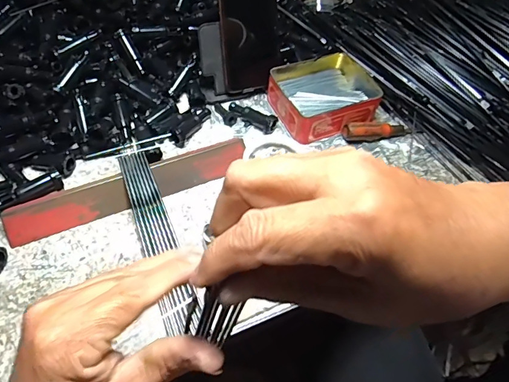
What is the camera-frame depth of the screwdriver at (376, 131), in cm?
50.9
